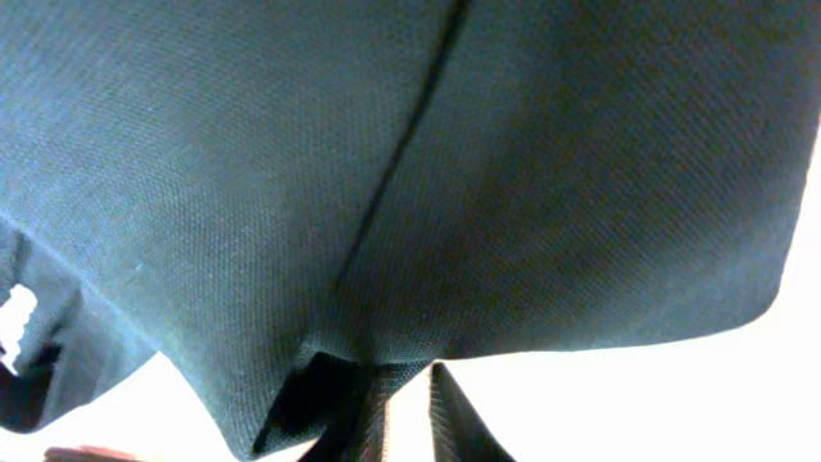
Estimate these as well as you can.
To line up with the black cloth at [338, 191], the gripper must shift left.
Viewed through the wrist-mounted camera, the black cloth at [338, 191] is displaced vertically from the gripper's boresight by 4.6 cm up.
